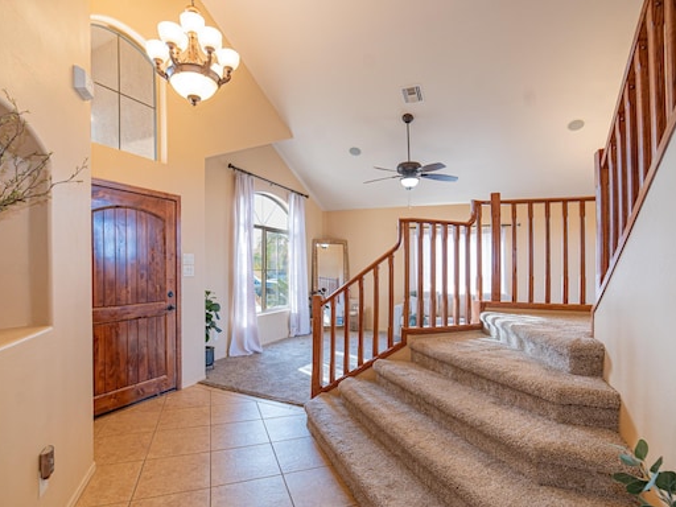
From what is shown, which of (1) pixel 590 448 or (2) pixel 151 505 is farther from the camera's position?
(2) pixel 151 505

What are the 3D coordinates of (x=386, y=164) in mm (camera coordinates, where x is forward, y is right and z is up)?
(5728, 796, 1482)

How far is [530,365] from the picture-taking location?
6.76 ft

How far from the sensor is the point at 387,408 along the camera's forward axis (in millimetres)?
2256

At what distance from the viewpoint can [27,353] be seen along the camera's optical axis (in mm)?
1450

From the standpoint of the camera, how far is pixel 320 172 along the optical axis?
251 inches

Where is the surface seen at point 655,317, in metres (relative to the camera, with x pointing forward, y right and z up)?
(1.38, 1.27, -0.26)

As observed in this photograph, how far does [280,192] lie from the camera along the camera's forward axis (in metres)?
6.09

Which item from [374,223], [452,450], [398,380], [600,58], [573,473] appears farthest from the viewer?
[374,223]

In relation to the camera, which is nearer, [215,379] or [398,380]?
[398,380]

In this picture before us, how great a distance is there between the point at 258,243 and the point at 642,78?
16.2 feet

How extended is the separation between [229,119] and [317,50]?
132 cm

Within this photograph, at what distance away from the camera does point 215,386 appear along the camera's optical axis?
11.9 ft

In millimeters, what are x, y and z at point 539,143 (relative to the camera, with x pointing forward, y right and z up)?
(4869, 2821, 1543)

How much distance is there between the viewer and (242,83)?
4.32 m

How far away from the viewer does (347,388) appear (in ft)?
8.85

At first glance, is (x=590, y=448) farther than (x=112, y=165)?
No

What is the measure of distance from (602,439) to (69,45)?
133 inches

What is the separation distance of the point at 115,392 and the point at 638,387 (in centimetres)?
374

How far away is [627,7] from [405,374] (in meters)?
3.84

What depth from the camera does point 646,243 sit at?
1.47 meters

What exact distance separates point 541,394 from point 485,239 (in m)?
5.33

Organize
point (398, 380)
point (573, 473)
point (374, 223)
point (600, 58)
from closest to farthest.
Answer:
point (573, 473), point (398, 380), point (600, 58), point (374, 223)
